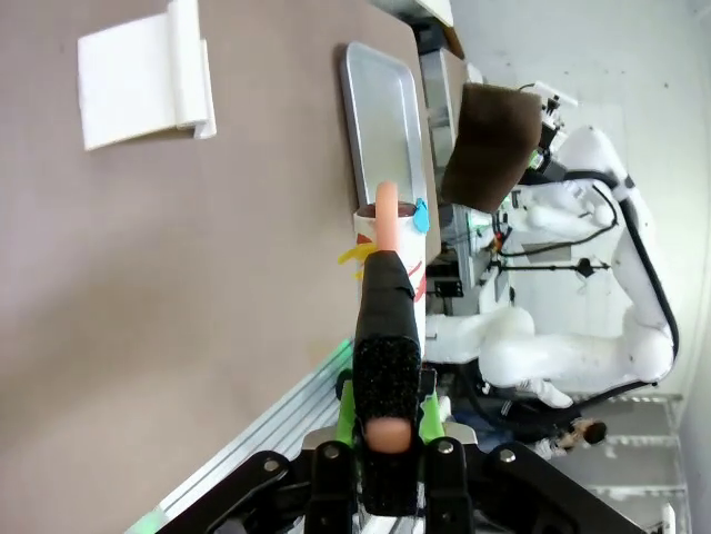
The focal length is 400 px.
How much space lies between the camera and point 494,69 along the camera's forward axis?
3.00 m

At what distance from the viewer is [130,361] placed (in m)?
0.32

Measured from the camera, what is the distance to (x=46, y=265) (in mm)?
251

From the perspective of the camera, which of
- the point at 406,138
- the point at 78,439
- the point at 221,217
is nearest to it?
the point at 78,439

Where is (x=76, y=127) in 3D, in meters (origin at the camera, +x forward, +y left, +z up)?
(0.264, 0.233, 0.121)

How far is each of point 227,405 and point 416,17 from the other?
3.32 m

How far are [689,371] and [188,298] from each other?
422.5 cm

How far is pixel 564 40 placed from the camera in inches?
101.49

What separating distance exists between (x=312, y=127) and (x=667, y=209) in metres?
3.32

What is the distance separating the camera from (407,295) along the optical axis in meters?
0.15

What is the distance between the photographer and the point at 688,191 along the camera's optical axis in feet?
7.98

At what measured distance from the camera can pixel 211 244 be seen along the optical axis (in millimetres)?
408

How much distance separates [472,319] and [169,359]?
732mm

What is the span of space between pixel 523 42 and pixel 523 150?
3.14 m

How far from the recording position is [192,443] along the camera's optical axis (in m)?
0.38

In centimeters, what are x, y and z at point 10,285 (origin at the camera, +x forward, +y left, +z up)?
(22.3, 25.9, -0.9)

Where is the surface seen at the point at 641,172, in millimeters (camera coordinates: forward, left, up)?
(2619, -2308, 810)

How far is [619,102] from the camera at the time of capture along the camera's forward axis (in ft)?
8.32

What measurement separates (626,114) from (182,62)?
3409 mm

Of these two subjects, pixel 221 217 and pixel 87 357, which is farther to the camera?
pixel 221 217

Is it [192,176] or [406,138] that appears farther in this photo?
[406,138]

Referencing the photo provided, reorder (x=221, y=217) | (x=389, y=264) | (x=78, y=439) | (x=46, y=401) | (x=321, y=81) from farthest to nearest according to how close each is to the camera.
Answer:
(x=321, y=81) → (x=221, y=217) → (x=78, y=439) → (x=46, y=401) → (x=389, y=264)

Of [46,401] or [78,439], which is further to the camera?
[78,439]
